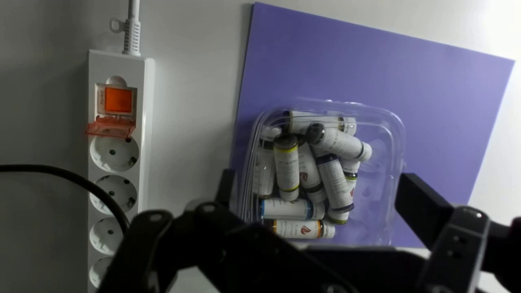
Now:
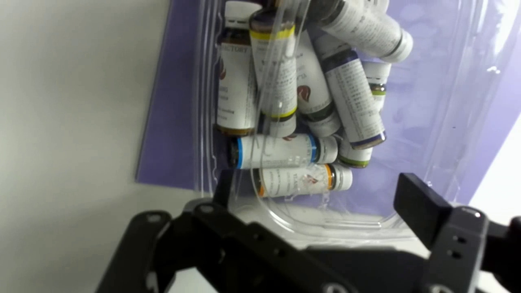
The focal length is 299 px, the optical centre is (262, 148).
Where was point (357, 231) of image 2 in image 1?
hidden
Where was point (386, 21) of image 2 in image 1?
[352, 140]
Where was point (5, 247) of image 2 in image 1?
hidden
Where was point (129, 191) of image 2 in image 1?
hidden
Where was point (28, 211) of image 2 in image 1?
hidden
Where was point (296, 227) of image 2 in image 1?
hidden
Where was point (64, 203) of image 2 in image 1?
hidden
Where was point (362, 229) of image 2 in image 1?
hidden
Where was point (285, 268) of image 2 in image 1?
on the gripper
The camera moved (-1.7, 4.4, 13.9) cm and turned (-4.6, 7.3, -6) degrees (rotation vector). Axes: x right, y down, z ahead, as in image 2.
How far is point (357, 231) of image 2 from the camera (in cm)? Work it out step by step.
Same point in image 1: hidden, so can't triangulate
Depth by eye ≈ 28.6 cm
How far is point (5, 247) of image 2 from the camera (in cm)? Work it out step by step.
Same point in image 1: hidden, so can't triangulate
Depth by eye ≈ 20.1 cm
